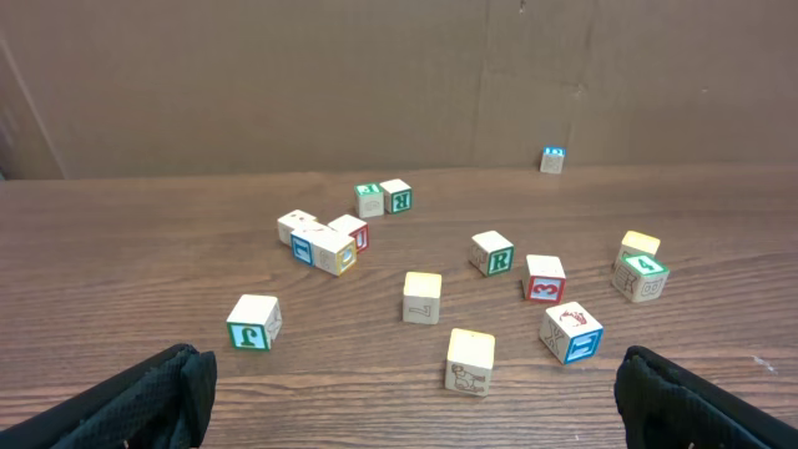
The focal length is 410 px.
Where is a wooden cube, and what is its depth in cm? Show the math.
Location: (256, 318)
Endpoints: (252, 350), (256, 296)
Size in the image = sqrt((256 - 252)^2 + (350 - 296)^2) = 54 px
Actual size ≈ 4.1 cm
Depth = focal length * actual size / size in the image = 410 * 4.1 / 54 = 31.1 cm
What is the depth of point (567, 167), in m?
0.633
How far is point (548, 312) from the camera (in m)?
0.309
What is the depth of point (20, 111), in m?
0.591
